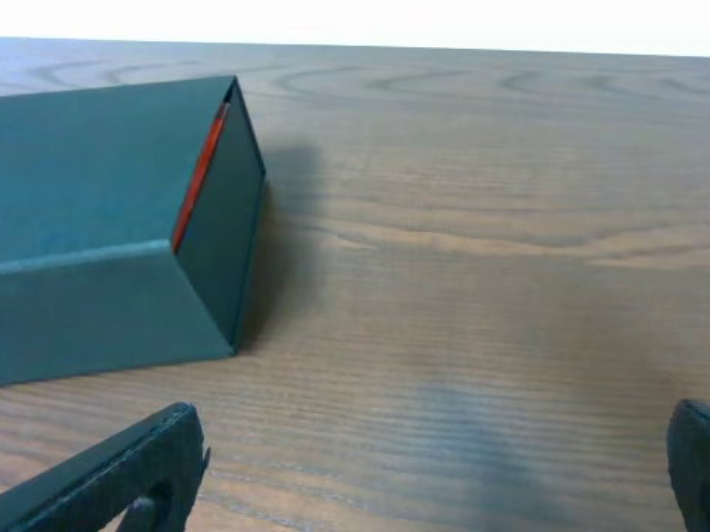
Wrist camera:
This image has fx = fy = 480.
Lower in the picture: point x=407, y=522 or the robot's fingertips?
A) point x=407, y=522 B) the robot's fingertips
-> A)
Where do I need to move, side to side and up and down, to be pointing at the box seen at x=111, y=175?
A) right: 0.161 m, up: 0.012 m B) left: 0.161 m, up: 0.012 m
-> B)
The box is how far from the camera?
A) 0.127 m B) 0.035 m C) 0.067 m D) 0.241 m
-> D)
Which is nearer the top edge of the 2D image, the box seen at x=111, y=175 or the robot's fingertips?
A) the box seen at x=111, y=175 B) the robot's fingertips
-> A)
